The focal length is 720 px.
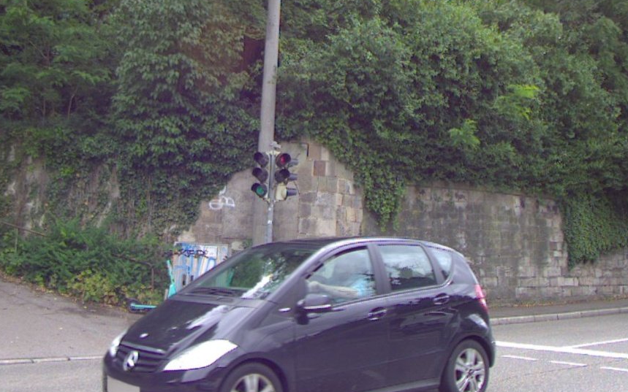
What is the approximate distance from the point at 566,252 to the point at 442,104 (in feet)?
22.6

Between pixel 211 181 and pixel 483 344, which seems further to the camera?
pixel 211 181

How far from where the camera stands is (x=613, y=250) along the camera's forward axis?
77.7ft

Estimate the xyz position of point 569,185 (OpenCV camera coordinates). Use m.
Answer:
(7.12, -0.24, 21.73)

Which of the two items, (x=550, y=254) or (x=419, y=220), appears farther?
(x=550, y=254)

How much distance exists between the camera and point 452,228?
18.1 metres

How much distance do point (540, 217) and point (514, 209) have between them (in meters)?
1.29

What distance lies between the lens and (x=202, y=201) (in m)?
15.0

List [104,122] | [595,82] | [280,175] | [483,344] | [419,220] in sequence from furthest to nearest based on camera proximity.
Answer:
1. [595,82]
2. [419,220]
3. [104,122]
4. [280,175]
5. [483,344]

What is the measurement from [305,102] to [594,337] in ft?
22.2

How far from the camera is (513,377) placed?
7595 millimetres

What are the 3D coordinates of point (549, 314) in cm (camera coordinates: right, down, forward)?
(512, 255, 1669)

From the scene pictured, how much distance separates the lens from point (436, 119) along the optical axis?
17172 mm

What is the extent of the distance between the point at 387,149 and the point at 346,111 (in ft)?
3.95

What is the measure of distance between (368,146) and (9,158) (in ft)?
27.3

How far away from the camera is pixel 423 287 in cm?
680

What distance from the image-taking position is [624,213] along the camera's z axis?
24143 millimetres

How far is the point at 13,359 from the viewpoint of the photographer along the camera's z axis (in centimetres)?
873

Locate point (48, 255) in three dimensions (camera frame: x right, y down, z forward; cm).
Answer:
(-550, 117, 1430)

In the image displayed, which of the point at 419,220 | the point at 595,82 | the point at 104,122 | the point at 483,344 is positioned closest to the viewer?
the point at 483,344

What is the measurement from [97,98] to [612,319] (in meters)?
13.3

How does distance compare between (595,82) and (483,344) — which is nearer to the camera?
(483,344)

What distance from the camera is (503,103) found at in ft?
55.5
